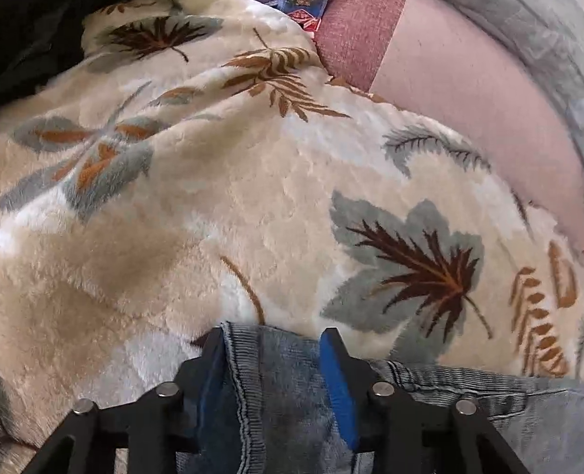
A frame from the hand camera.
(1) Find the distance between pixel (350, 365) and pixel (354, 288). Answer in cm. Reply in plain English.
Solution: Approximately 7.3 cm.
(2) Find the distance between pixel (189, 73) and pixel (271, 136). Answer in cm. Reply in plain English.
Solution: Approximately 9.7 cm.
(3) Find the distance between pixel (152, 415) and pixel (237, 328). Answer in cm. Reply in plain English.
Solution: Approximately 5.8 cm.
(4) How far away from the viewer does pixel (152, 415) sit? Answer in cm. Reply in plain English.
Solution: It's 5.7 cm away.
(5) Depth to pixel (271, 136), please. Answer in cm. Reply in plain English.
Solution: The camera is 20.1 cm from pixel (271, 136).
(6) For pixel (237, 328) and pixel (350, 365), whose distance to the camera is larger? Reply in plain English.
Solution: Pixel (237, 328) lies farther out.
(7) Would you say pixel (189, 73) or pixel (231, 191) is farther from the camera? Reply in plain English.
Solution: Pixel (189, 73) lies farther out.
